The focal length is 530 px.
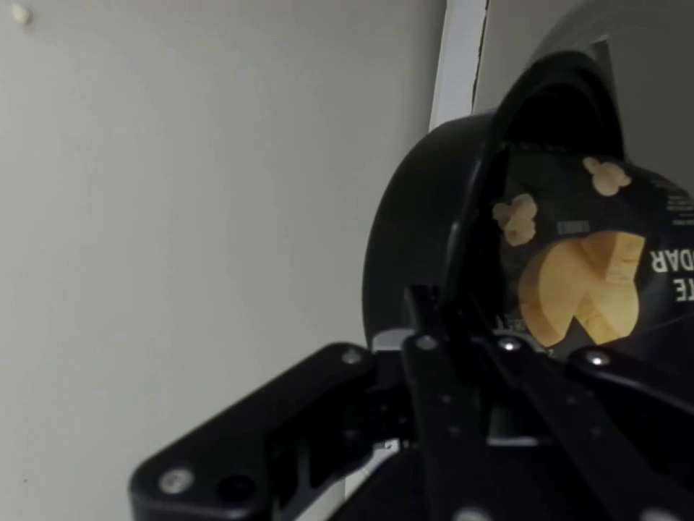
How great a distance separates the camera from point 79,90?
28.0 cm

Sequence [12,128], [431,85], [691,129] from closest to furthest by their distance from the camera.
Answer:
[12,128], [431,85], [691,129]

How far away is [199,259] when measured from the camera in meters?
0.329

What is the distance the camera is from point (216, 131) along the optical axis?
321 millimetres

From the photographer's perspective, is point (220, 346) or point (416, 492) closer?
point (416, 492)

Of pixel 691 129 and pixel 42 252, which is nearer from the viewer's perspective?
pixel 42 252

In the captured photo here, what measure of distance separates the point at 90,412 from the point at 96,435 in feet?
0.054

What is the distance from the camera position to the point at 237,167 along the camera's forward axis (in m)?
0.331

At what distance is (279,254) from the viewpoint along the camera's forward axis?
357 mm

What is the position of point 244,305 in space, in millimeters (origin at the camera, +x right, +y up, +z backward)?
(-68, -30, -351)

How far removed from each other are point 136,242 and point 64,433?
0.120 meters

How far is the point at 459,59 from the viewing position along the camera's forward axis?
36.1 cm

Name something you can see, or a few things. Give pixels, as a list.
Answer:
- black printed packet (661, 310)
- black bowl (403, 231)

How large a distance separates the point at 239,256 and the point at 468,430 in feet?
0.888

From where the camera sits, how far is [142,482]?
0.081 meters

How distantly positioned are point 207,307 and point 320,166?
12.0 cm

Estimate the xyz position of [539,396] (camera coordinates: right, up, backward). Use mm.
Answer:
(36, -25, -99)

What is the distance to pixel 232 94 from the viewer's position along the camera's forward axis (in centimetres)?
32.1
